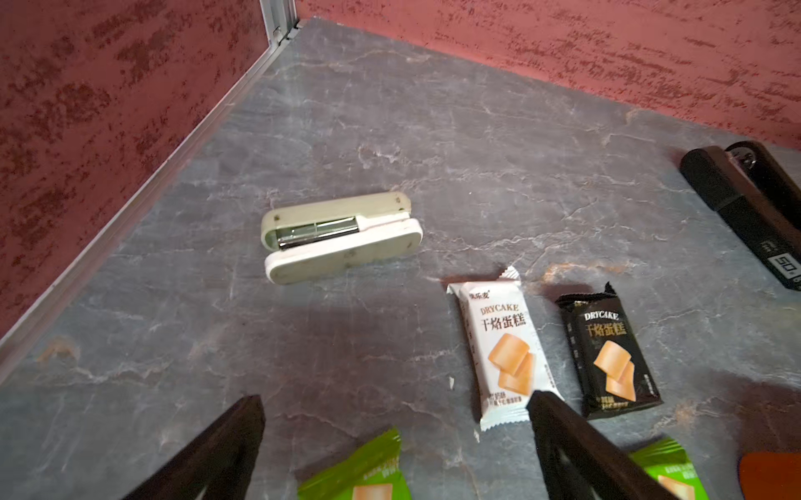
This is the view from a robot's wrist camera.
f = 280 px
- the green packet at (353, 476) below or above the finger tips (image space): below
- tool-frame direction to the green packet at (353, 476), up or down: down
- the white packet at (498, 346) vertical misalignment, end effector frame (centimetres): down: 4.0
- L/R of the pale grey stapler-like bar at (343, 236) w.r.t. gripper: left
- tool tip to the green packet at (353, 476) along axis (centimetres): 1.2
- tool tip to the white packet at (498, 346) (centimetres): 9.8
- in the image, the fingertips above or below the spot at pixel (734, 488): above
